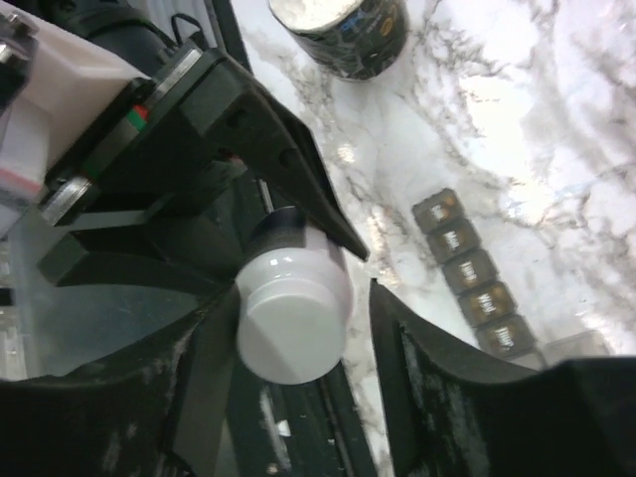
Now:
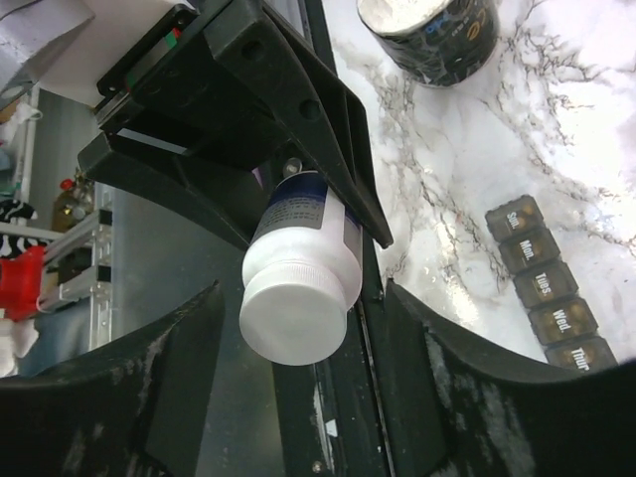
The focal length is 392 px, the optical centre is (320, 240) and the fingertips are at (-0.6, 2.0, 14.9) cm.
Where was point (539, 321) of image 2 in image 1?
[467, 306]
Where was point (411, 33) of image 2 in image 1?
[327, 31]
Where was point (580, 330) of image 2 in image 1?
[503, 310]
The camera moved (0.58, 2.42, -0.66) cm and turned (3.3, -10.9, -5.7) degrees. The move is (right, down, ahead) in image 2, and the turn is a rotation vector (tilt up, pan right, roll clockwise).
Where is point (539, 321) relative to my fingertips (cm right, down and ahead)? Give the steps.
Same point in image 1: (467, 306)
Lens distortion: small
Corrected for the turn = (467, 306) rotated by (-3.3, 10.9, 5.7) degrees = (553, 357)
Shift in y = 357 - 321 = 36 px
Pixels from centre = 357 - 240 = 117 px
Depth = (focal length * move down - pixels from centre * move ahead) / shift = (392 * 2.42 - 117 * (-0.66)) / 36 = (948.64 - (-77.22)) / 36 = 1025.86 / 36 = 28.5 cm
Right of the camera ≈ 16.0 cm
Down from the camera ≈ 6.0 cm
Offset = (right, down, depth) - fingertips = (16.0, 6.0, 28.5) - (-0.6, 2.0, 14.9) = (16.6, 4.0, 13.6) cm
Between the fingers? no
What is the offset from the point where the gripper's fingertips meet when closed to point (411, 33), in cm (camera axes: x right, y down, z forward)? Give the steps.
Same point in image 1: (327, 31)
Lens distortion: small
Corrected for the turn = (327, 31) rotated by (-3.3, 10.9, 5.7) degrees = (421, 60)
Shift in y = 60 - 33 = 27 px
Pixels from centre = 60 - 240 = -180 px
Depth = (focal length * move down - pixels from centre * move ahead) / shift = (392 * 2.42 - (-180) * (-0.66)) / 27 = (948.64 - 118.8) / 27 = 829.84 / 27 = 30.7 cm
Right of the camera ≈ 7.2 cm
Down from the camera ≈ -16.4 cm
Offset = (right, down, depth) - fingertips = (7.2, -16.4, 30.7) - (-0.6, 2.0, 14.9) = (7.8, -18.4, 15.8) cm
Between the fingers? no
